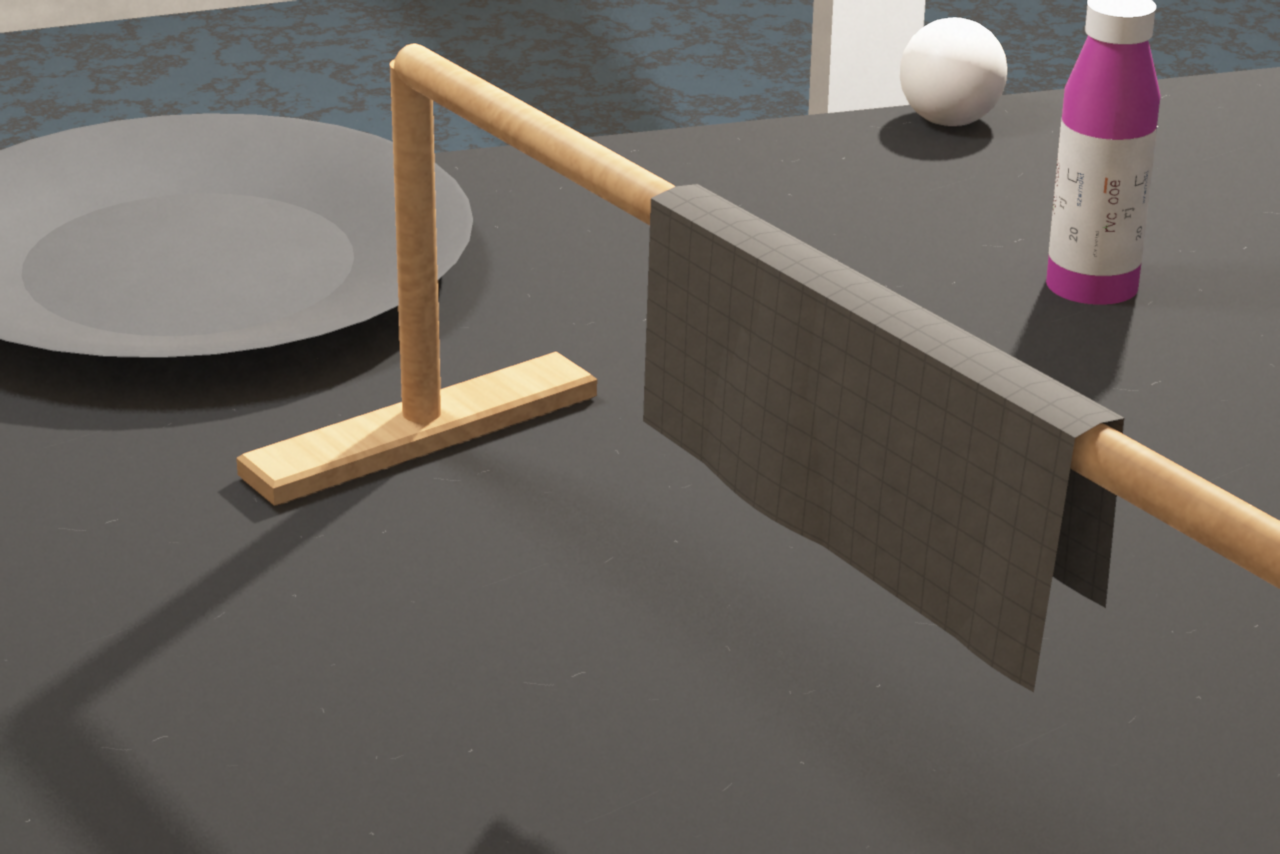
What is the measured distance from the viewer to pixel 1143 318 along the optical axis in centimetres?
124.0

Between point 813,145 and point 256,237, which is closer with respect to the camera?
point 256,237

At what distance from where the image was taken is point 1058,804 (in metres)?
0.917

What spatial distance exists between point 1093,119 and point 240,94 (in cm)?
259.1

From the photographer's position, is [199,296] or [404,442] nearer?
[404,442]

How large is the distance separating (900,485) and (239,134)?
2.018 ft

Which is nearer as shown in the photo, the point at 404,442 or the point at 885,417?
the point at 885,417

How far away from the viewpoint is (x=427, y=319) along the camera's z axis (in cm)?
109.8

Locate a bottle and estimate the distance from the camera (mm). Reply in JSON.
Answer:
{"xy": [1105, 157], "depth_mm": 1216}

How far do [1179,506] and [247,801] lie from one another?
342mm

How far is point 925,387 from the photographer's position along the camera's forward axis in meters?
0.829

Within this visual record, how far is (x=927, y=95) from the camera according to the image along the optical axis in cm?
140.9

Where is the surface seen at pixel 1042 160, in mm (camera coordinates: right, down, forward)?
(209, -139, 1398)

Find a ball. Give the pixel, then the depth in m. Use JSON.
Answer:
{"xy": [953, 72], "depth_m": 1.399}

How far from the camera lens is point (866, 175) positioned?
1378 millimetres

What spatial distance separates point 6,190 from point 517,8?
2.713 metres

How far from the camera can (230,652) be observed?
991 millimetres

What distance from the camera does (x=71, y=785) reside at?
0.919 metres

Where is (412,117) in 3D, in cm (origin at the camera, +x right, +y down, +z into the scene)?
(-8.9, -12.1, 105.4)
